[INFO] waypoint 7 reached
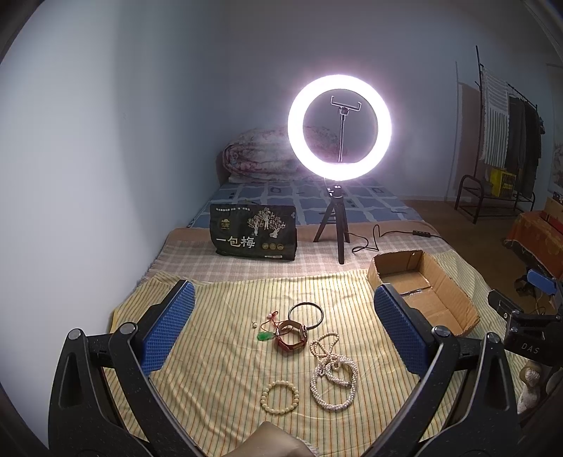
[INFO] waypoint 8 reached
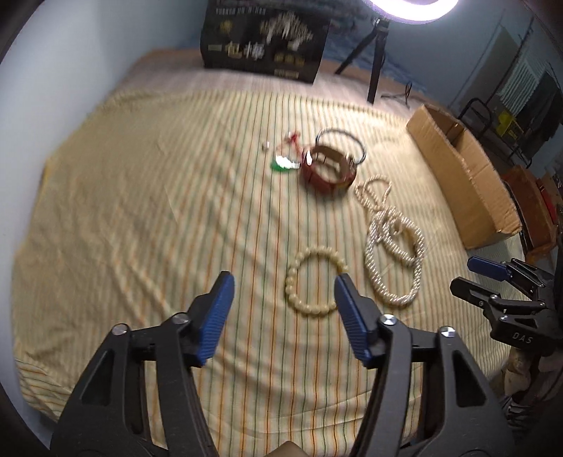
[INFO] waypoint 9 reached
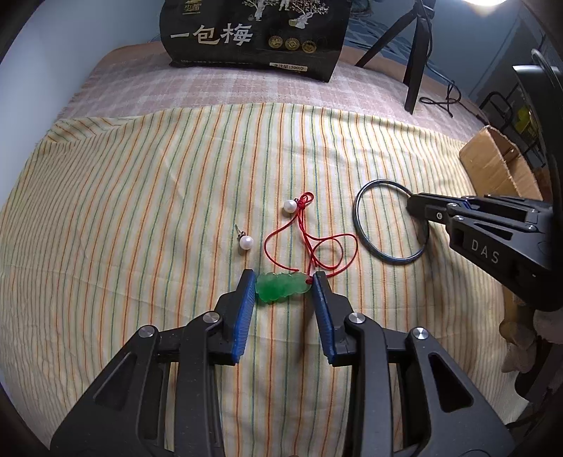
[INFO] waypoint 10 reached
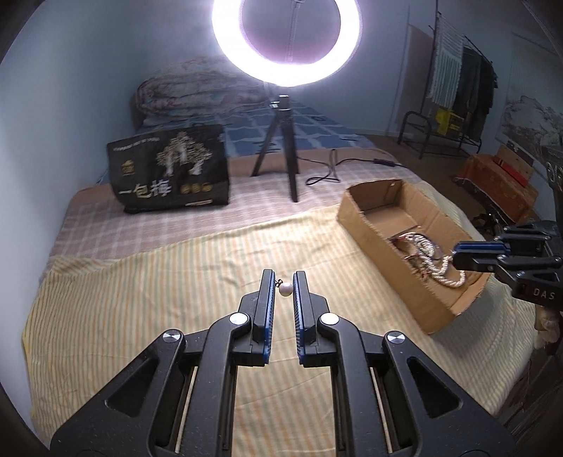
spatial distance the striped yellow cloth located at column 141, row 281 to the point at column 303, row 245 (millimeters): 249
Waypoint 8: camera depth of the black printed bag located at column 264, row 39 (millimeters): 292
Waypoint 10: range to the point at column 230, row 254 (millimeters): 307
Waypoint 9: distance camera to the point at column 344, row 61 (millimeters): 283
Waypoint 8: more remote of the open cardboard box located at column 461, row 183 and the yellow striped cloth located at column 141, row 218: open cardboard box
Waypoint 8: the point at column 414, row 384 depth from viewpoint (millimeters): 141
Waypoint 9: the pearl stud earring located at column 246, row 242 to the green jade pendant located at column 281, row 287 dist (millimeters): 34
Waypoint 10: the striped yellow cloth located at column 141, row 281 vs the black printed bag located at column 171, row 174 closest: striped yellow cloth
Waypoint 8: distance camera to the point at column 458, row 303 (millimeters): 188
